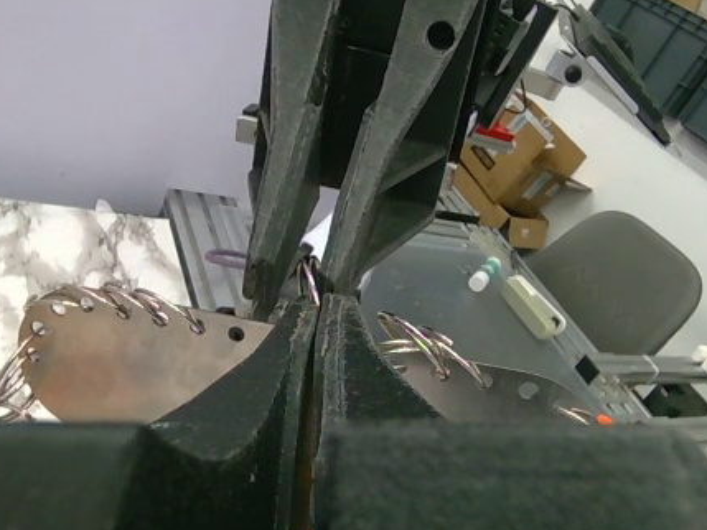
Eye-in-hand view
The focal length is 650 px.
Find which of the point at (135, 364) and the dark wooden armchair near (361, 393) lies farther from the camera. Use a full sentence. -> I'd need a view that shows the dark wooden armchair, and this one doesn't.
Locate the grey office chair and estimate the distance from the camera (cm). -> (620, 287), 155.9cm
Say the depth of the point at (310, 73). (Unit: cm) Tell me briefly. -> Estimated at 17.0cm.
How much distance separates the camera from the point at (221, 22)? (Unit: cm) Tell me briefly. -> Somewhere near 67.4cm.
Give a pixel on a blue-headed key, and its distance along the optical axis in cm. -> I can't answer that: there isn't a blue-headed key in the photo.
